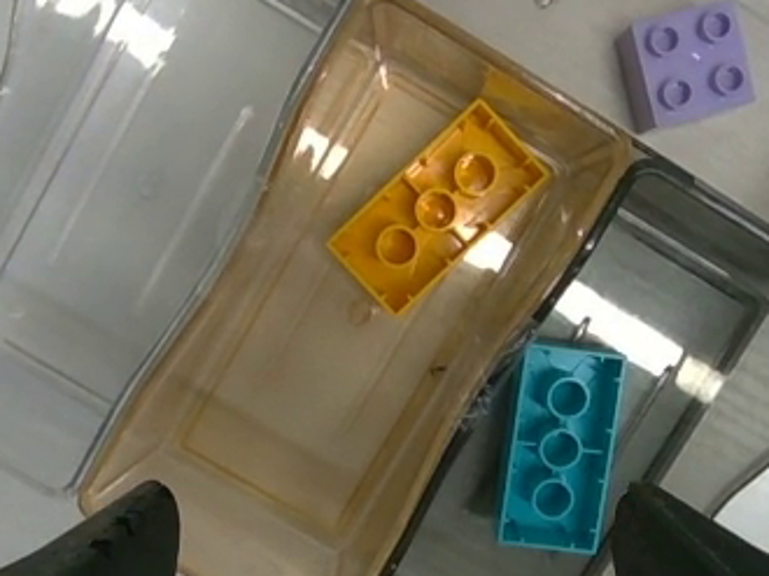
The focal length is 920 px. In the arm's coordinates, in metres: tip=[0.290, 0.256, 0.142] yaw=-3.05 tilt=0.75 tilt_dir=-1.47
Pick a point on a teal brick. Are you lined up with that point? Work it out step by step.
Teal brick: at (558, 448)
Where the gripper would land if lowered straight down: (401, 385)
Error right in the image ≈ 0.049 m
Error up in the image ≈ -0.019 m
Image right, in the arm's axes = (cos(yaw), sin(yaw)) = (cos(-3.05), sin(-3.05)) = (-0.996, -0.091)
Image up, in the arm's axes = (-sin(yaw), cos(yaw)) = (0.091, -0.996)
Move = error right * image right + error up * image up = 0.049 * (-0.996, -0.091) + (-0.019) * (0.091, -0.996) = (-0.051, 0.014) m
New position = tip + move = (0.290, 0.256) + (-0.051, 0.014) = (0.239, 0.270) m
Distance to move = sqrt((-0.051)^2 + 0.014^2) = 0.053 m
Lined up (within 0.02 m)? 0.053 >= 0.02, so no
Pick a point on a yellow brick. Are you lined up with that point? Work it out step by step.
Yellow brick: at (436, 208)
Where the gripper would land if lowered straight down: (401, 385)
Error right in the image ≈ 0.011 m
Error up in the image ≈ 0.056 m
Image right, in the arm's axes = (cos(yaw), sin(yaw)) = (cos(-3.05), sin(-3.05)) = (-0.996, -0.091)
Image up, in the arm's axes = (-sin(yaw), cos(yaw)) = (0.091, -0.996)
Move = error right * image right + error up * image up = 0.011 * (-0.996, -0.091) + 0.056 * (0.091, -0.996) = (-0.006, -0.057) m
New position = tip + move = (0.290, 0.256) + (-0.006, -0.057) = (0.284, 0.199) m
Distance to move = sqrt((-0.006)^2 + (-0.057)^2) = 0.057 m
Lined up (within 0.02 m)? 0.057 >= 0.02, so no
